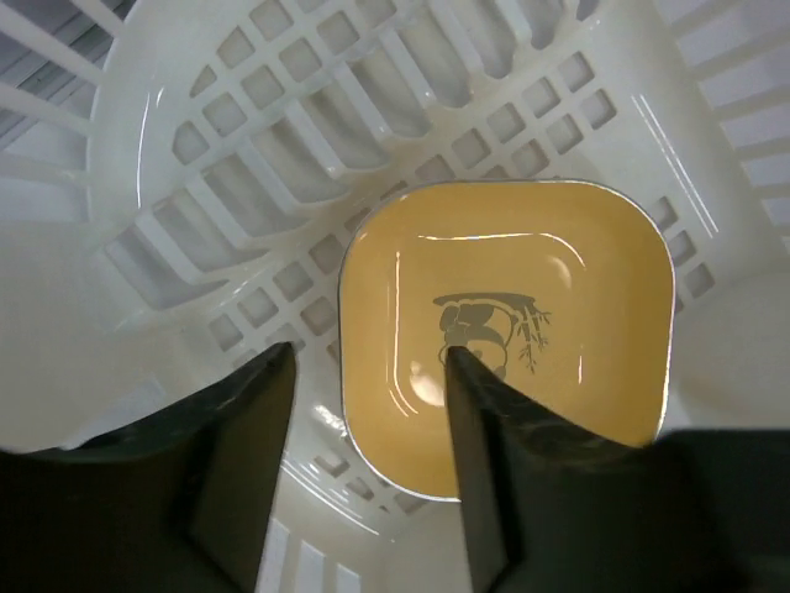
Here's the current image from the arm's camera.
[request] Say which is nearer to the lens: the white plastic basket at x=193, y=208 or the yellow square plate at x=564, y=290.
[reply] the white plastic basket
